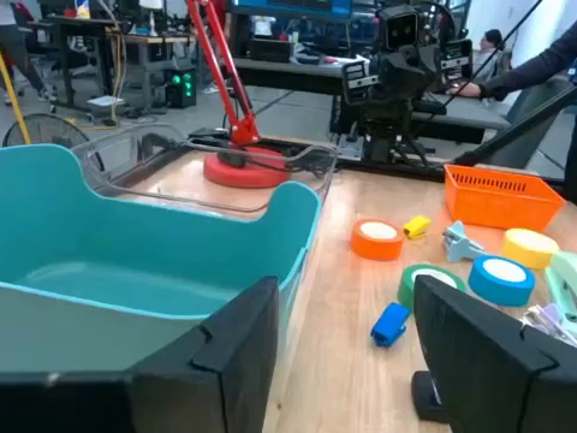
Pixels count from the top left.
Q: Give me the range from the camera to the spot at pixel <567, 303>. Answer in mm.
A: 363
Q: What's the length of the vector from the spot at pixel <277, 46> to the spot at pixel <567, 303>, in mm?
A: 924
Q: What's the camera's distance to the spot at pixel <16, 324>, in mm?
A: 173
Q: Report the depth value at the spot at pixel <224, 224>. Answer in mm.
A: 339
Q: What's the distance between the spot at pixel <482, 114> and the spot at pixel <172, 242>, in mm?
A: 957
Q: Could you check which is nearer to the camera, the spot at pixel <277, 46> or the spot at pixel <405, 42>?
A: spot at pixel <405, 42>
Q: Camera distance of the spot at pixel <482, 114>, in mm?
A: 1016
